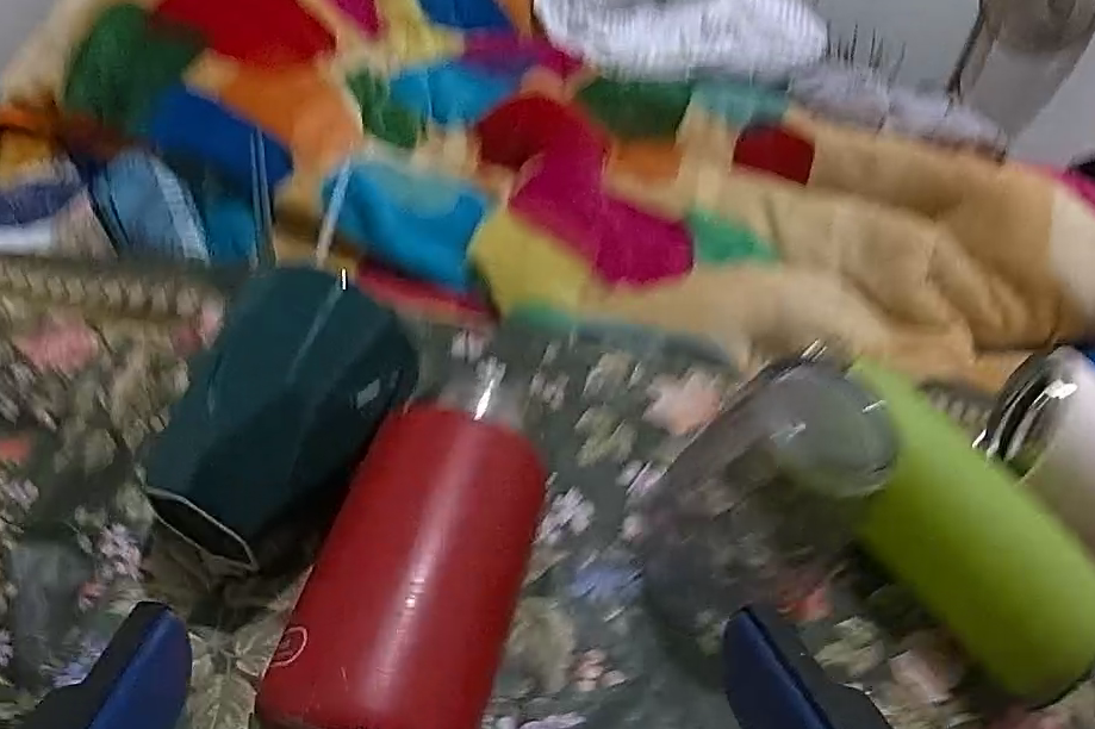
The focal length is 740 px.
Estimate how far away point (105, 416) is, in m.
0.293
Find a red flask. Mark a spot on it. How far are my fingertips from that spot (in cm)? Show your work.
Where the fingertips would meet: pixel (453, 606), depth ~ 13.1 cm
Red flask: pixel (390, 649), depth ~ 17.3 cm
Ahead = object depth - fingertip depth = 17.3 - 13.1 = 4.2 cm
Right of the fingertips ~ -1.6 cm
Down from the fingertips ~ 2.3 cm
Distance = sqrt(ahead**2 + right**2 + down**2) = sqrt(4.2**2 + (-1.6)**2 + 2.3**2) = 5.0 cm
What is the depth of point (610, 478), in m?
0.283
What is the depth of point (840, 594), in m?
0.259
